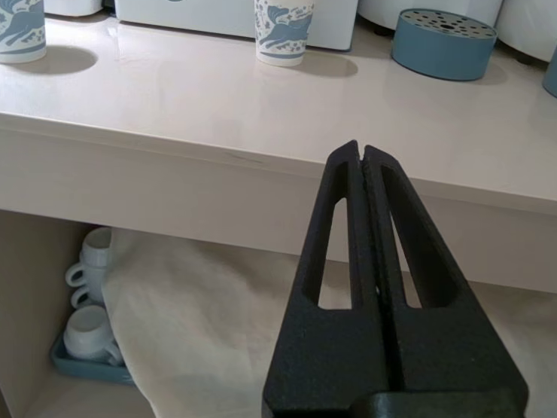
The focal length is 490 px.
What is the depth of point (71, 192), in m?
0.417
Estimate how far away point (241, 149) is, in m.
0.376
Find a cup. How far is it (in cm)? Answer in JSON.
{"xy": [89, 334], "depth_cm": 70.5}
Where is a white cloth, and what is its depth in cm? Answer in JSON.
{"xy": [196, 293], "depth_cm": 67.9}
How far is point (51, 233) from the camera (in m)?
0.670
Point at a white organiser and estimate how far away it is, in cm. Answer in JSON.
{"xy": [213, 10], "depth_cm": 56.5}
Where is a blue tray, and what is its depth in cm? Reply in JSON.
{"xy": [79, 368], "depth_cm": 71.7}
